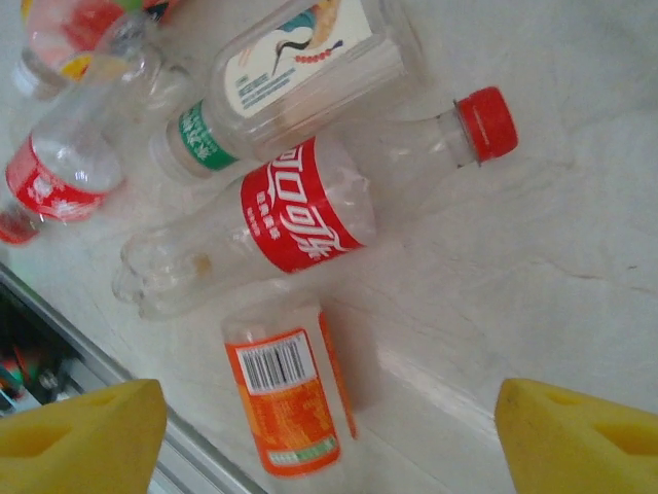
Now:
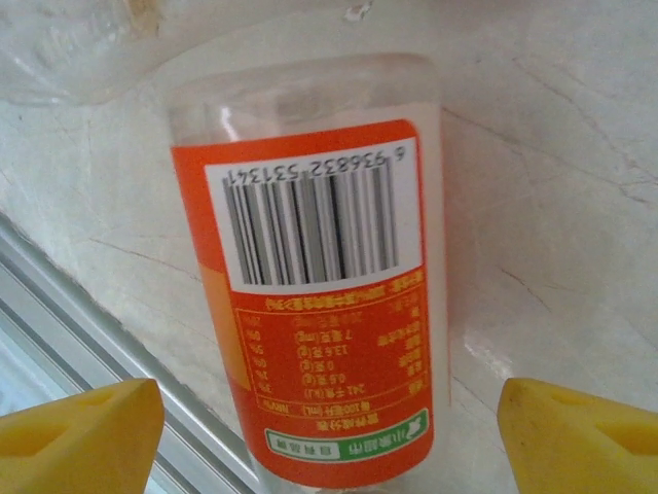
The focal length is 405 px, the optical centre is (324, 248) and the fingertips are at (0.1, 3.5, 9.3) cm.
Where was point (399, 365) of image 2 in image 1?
[314, 416]
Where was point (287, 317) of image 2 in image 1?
[269, 402]
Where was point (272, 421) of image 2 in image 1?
[270, 447]
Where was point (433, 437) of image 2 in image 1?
[341, 451]
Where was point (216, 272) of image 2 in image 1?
[243, 388]
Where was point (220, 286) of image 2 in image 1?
[245, 393]
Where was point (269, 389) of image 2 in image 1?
[267, 433]
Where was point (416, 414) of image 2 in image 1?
[328, 438]
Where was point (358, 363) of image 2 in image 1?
[297, 417]
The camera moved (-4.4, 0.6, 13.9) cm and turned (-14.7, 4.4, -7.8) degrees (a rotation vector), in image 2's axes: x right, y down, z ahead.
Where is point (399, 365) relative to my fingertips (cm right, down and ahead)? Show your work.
Match in image 1: (314, 416)
Lens distortion: small
Without the rotation = (314, 416) rotated by (14.7, -4.4, 7.8) degrees = (270, 300)
Parallax in x = 270 - 399 = -129 px
Pixels from centre = 270 - 324 = -54 px
Depth = (focal length * move right - pixels from centre * move ahead) / parallax = (405 * (-4.4) - (-54) * 13.9) / (-129) = (-1782 - (-750.6)) / (-129) = -1031.4 / (-129) = 8.0 cm
Right of the camera = (x - centre x) * depth / focal length = (399 - 324) * 8.0 / 405 = 1.5 cm
Down from the camera = (y - centre y) * depth / focal length = (365 - 248) * 8.0 / 405 = 2.3 cm
From the fingertips = (right, down, depth) - fingertips = (1.5, 2.3, 8.0) - (0.1, 3.5, 9.3) = (1.4, -1.2, -1.3) cm
Would the fingertips close on that exact spot? maybe
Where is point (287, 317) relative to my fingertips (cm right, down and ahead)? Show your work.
Match in image 1: (269, 402)
Lens distortion: small
Without the rotation = (269, 402) rotated by (14.7, -4.4, 7.8) degrees = (228, 283)
Parallax in x = 228 - 287 = -59 px
Pixels from centre = 228 - 324 = -96 px
Depth = (focal length * move right - pixels from centre * move ahead) / parallax = (405 * (-4.4) - (-96) * 13.9) / (-59) = (-1782 - (-1334.4)) / (-59) = -447.6 / (-59) = 7.6 cm
Right of the camera = (x - centre x) * depth / focal length = (287 - 324) * 7.6 / 405 = -0.7 cm
Down from the camera = (y - centre y) * depth / focal length = (317 - 248) * 7.6 / 405 = 1.3 cm
From the fingertips = (right, down, depth) - fingertips = (-0.7, 1.3, 7.6) - (0.1, 3.5, 9.3) = (-0.8, -2.2, -1.7) cm
Would the fingertips close on that exact spot? no
